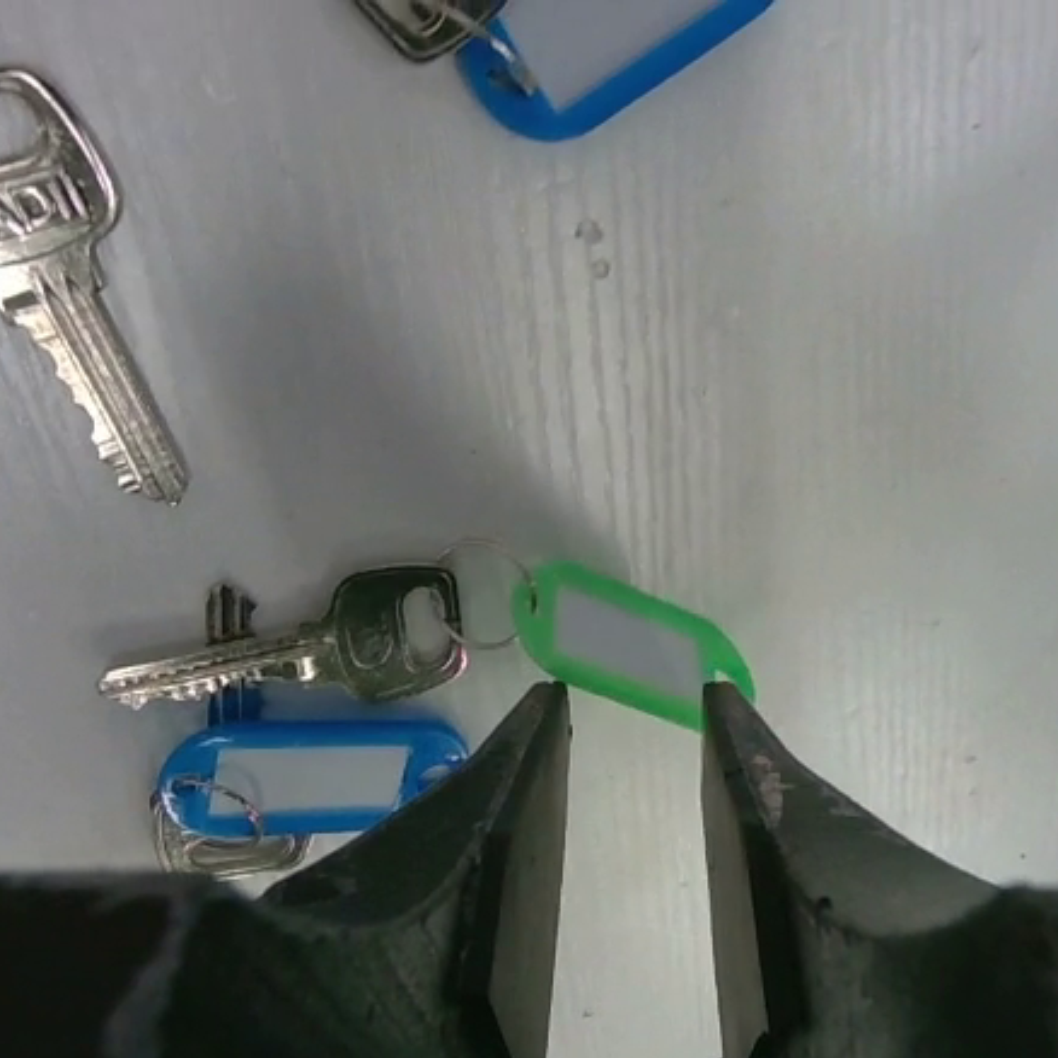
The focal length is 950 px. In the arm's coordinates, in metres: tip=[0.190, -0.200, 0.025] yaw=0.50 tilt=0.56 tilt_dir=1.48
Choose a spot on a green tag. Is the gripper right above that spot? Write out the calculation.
Green tag: pixel (631, 638)
Going straight down, the gripper lands at: (620, 685)
Error right in the picture ≈ 0.003 m
Error up in the picture ≈ 0.005 m
Picture right, in the arm's axes = (cos(yaw), sin(yaw)) = (cos(0.50), sin(0.50)) = (0.878, 0.479)
Picture up, in the arm's axes = (-sin(yaw), cos(yaw)) = (-0.479, 0.878)
Move = error right * picture right + error up * picture up = 0.003 * (0.878, 0.479) + 0.005 * (-0.479, 0.878) = (0.000, 0.006) m
New position = tip + move = (0.190, -0.200) + (0.000, 0.006) = (0.190, -0.194) m
Length of the move = sqrt(0.000^2 + 0.006^2) = 0.006 m
Lined up (within 0.02 m)? 0.006 < 0.02, so yes
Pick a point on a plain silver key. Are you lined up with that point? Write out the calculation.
Plain silver key: pixel (32, 271)
Going straight down, the gripper lands at: (620, 685)
Error right in the picture ≈ -0.071 m
Error up in the picture ≈ 0.066 m
Picture right, in the arm's axes = (cos(yaw), sin(yaw)) = (cos(0.50), sin(0.50)) = (0.878, 0.479)
Picture up, in the arm's axes = (-sin(yaw), cos(yaw)) = (-0.479, 0.878)
Move = error right * picture right + error up * picture up = -0.071 * (0.878, 0.479) + 0.066 * (-0.479, 0.878) = (-0.094, 0.024) m
New position = tip + move = (0.190, -0.200) + (-0.094, 0.024) = (0.096, -0.176) m
Length of the move = sqrt((-0.094)^2 + 0.024^2) = 0.097 m
Lined up (within 0.02 m)? 0.097 >= 0.02, so no
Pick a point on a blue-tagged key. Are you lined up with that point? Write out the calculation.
Blue-tagged key: pixel (305, 779)
Going straight down, the gripper lands at: (620, 685)
Error right in the picture ≈ -0.051 m
Error up in the picture ≈ -0.012 m
Picture right, in the arm's axes = (cos(yaw), sin(yaw)) = (cos(0.50), sin(0.50)) = (0.878, 0.479)
Picture up, in the arm's axes = (-sin(yaw), cos(yaw)) = (-0.479, 0.878)
Move = error right * picture right + error up * picture up = -0.051 * (0.878, 0.479) + (-0.012) * (-0.479, 0.878) = (-0.039, -0.035) m
New position = tip + move = (0.190, -0.200) + (-0.039, -0.035) = (0.151, -0.235) m
Length of the move = sqrt((-0.039)^2 + (-0.035)^2) = 0.052 m
Lined up (within 0.02 m)? 0.052 >= 0.02, so no
